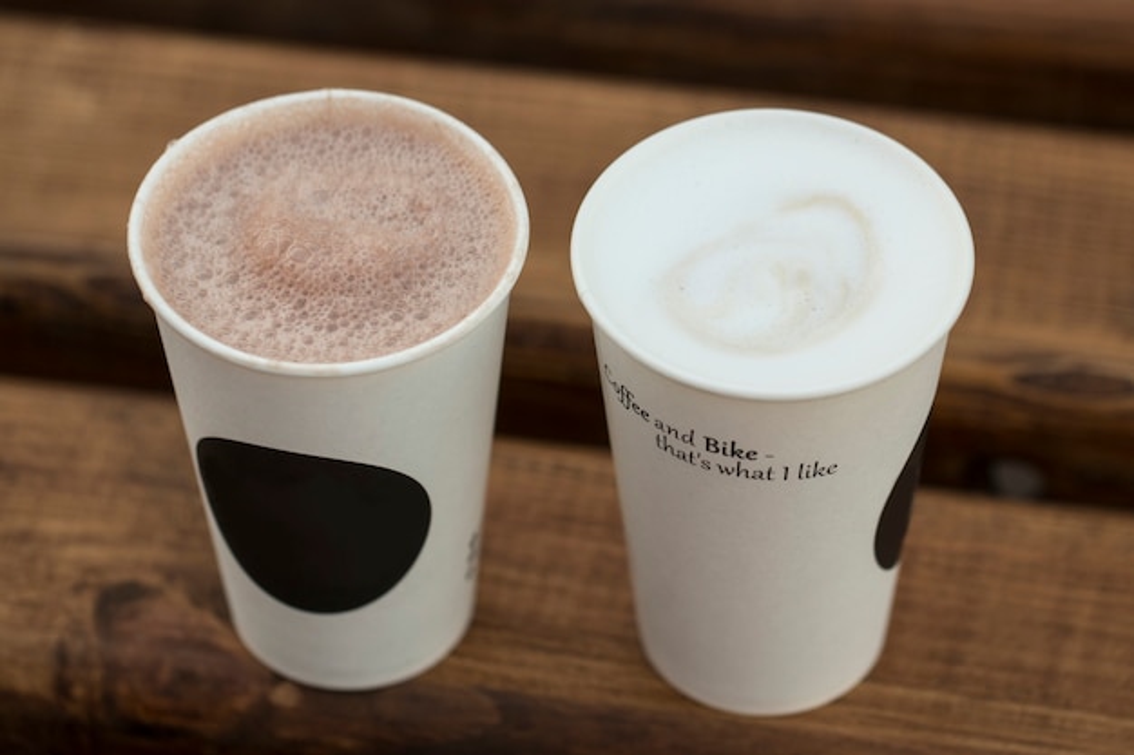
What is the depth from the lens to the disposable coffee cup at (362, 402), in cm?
61.1
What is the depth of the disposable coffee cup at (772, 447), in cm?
59.7
